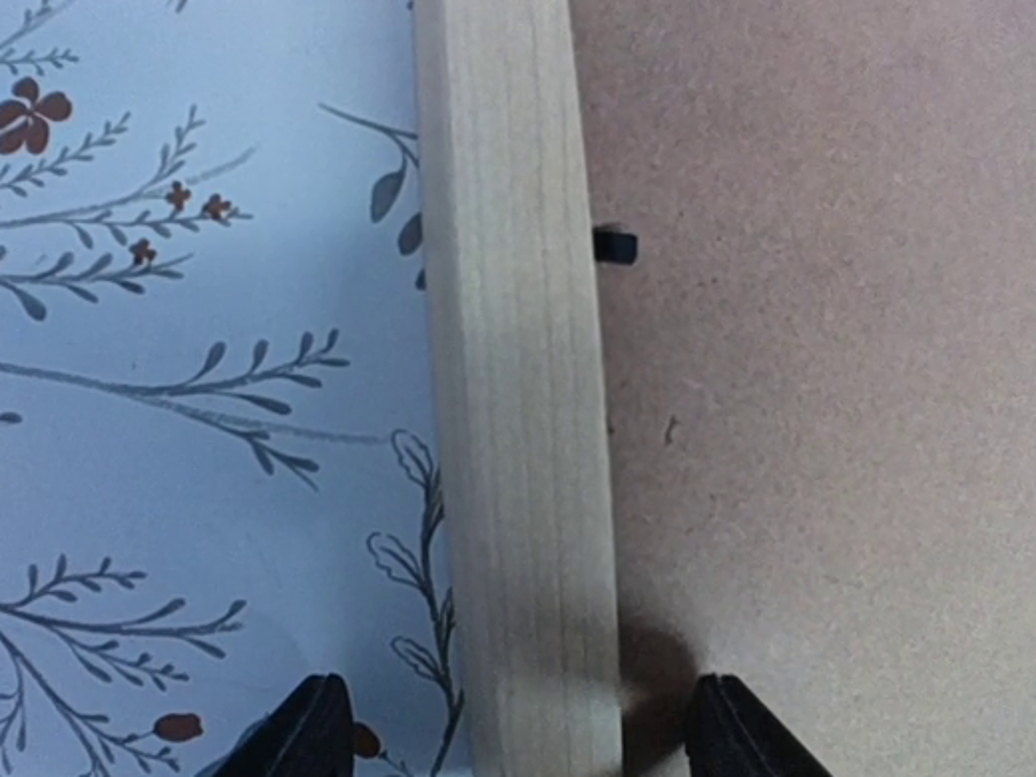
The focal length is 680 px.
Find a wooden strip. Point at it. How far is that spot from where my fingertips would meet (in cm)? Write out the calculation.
Where the fingertips would meet: at (522, 711), depth ≈ 9.4 cm
Wooden strip: at (501, 142), depth ≈ 8.3 cm
Ahead = object depth − fingertip depth = 8.3 − 9.4 = -1.1 cm
Right of the fingertips ≈ -0.3 cm
Down from the fingertips ≈ -8.0 cm
Distance = √(ahead² + right² + down²) = √((-1.1)² + (-0.3)² + (-8.0)²) = 8.1 cm
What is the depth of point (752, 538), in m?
0.104
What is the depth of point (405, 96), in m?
0.104
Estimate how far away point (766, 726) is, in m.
0.074
